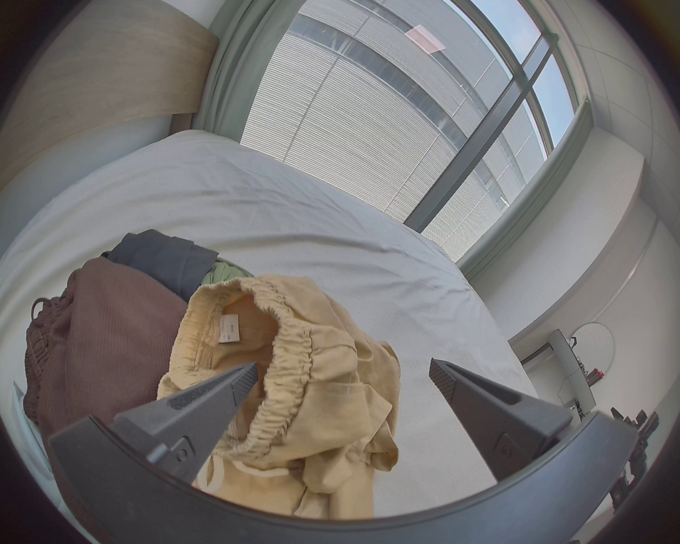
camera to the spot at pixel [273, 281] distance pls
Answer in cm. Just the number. 15.1
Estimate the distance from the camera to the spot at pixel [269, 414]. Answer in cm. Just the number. 8.2
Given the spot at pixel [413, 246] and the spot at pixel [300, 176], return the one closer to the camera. spot at pixel [300, 176]
